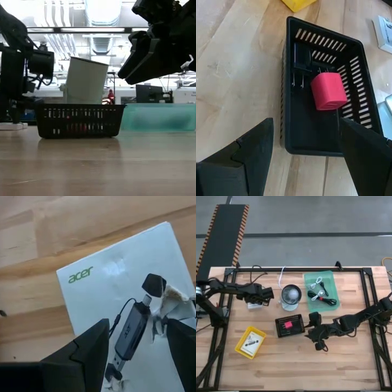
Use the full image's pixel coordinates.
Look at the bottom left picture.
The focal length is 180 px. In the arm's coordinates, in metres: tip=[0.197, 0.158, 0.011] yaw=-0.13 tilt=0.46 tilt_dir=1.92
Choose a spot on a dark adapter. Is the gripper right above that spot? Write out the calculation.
Dark adapter: pixel (129, 329)
Going straight down, the gripper lands at: (142, 323)
Gap right in the picture ~ -0.009 m
Gap up in the picture ~ -0.004 m
Picture right, in the arm's axes = (cos(yaw), sin(yaw)) = (cos(-0.13), sin(-0.13)) = (0.992, -0.130)
Picture up, in the arm's axes = (-sin(yaw), cos(yaw)) = (0.130, 0.992)
Move = gap right * picture right + gap up * picture up = -0.009 * (0.992, -0.130) + (-0.004) * (0.130, 0.992) = (-0.009, -0.003) m
Goal = tip + move = (0.197, 0.158) + (-0.009, -0.003) = (0.188, 0.155) m
Length of the move = sqrt((-0.009)**2 + (-0.003)**2) = 0.009 m
Lined up (within 0.02 m)? 0.009 < 0.02, so yes
